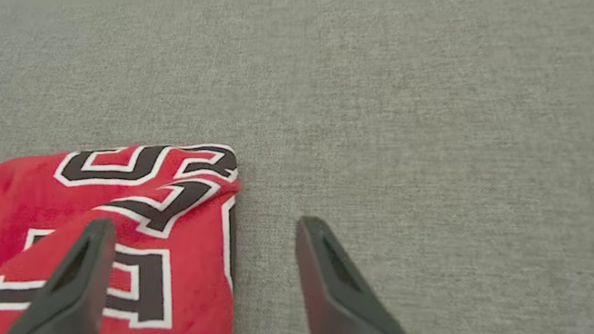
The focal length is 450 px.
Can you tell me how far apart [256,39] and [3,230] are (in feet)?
0.481

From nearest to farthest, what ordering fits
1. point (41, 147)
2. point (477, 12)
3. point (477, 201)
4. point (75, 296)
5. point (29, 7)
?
point (75, 296)
point (477, 201)
point (41, 147)
point (477, 12)
point (29, 7)

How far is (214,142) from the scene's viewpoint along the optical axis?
18.5 centimetres

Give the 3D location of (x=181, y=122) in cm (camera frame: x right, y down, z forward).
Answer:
(-5.1, -2.0, 19.4)

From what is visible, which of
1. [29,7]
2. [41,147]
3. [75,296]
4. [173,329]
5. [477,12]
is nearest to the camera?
[75,296]

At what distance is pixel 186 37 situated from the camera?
23.3 centimetres

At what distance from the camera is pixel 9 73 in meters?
0.233

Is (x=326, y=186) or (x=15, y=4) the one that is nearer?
(x=326, y=186)

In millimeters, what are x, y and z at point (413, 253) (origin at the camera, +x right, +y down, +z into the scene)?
(36, 28, 152)

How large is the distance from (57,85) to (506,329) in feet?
0.725

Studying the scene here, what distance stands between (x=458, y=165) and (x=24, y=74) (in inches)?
8.77

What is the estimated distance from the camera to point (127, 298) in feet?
0.371

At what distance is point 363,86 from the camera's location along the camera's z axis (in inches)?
7.74

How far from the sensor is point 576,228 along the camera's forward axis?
15.6 centimetres

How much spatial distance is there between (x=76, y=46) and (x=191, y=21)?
0.224 ft

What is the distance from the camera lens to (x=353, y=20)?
0.226 m

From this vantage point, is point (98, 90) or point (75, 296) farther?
point (98, 90)

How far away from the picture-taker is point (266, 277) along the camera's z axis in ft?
0.490

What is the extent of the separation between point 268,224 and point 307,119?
5.0cm

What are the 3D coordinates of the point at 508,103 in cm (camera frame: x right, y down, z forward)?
(7.6, -2.3, 18.6)

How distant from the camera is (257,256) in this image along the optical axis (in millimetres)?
154

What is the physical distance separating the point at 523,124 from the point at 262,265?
0.106m
